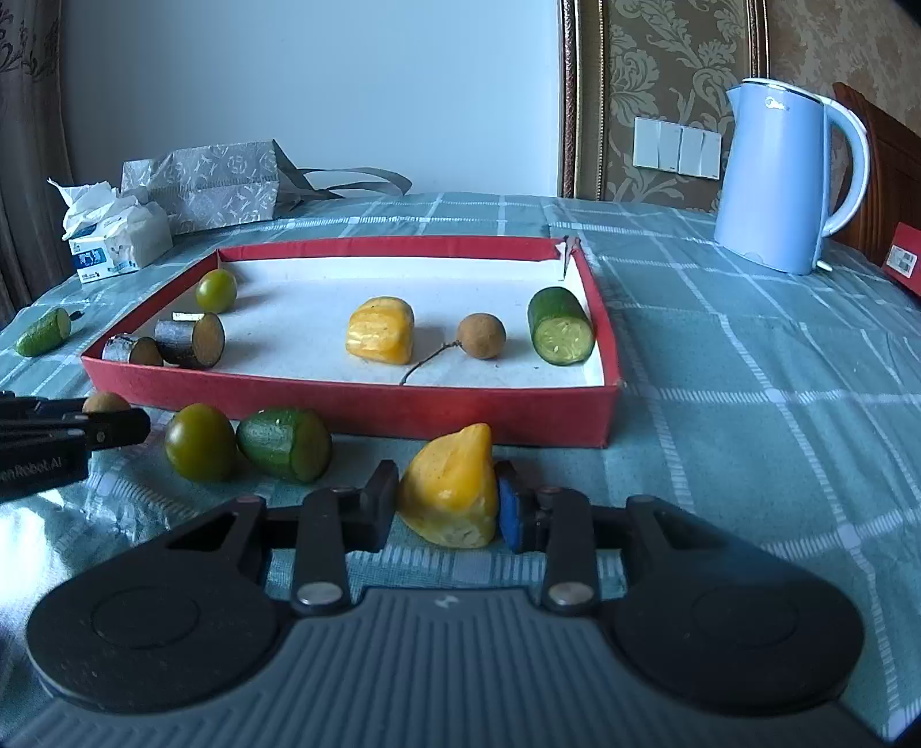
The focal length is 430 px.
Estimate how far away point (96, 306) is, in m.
0.36
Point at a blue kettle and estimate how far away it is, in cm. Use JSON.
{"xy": [772, 219], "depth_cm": 37.5}
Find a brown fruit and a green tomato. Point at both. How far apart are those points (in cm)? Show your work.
Brown fruit: pixel (481, 334), depth ≈ 23.4 cm
Green tomato: pixel (216, 294), depth ≈ 29.6 cm
Difference across the image ≈ 20.0 cm
Depth difference = 29.6 − 23.4 = 6.2 cm
Straight-line distance = √(difference across the image² + depth difference²) = √(20.0² + 6.2²) = 20.9 cm
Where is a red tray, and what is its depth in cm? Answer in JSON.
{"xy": [481, 274], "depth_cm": 33.2}
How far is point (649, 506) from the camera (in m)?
0.08
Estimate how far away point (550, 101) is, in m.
0.64
